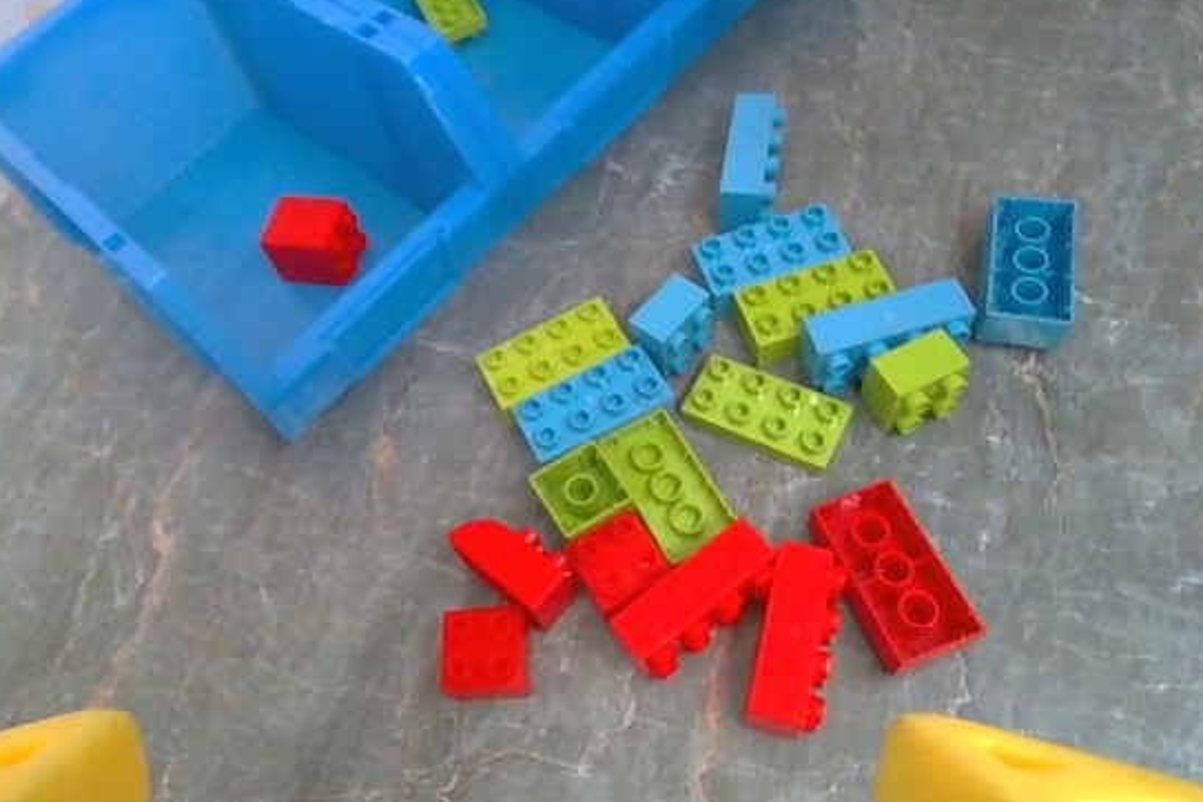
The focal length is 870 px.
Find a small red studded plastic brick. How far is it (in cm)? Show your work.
Pixel: (486, 639)
Edges: (482, 611), (487, 699)
Span in pixels = sqrt((487 - 482)**2 + (699 - 611)**2) = 88 px
Real span ~ 3.3 cm
Distance from the camera = focal length * real span / span in pixels = 870 * 3.3 / 88 = 32.6 cm
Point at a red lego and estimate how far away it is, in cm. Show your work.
Pixel: (913, 610)
Edges: (849, 494), (938, 654)
Span in pixels = sqrt((938 - 849)**2 + (654 - 494)**2) = 183 px
Real span ~ 6.4 cm
Distance from the camera = focal length * real span / span in pixels = 870 * 6.4 / 183 = 30.4 cm
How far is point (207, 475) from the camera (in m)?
0.421
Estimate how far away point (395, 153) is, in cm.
44.1
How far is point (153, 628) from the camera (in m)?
0.388
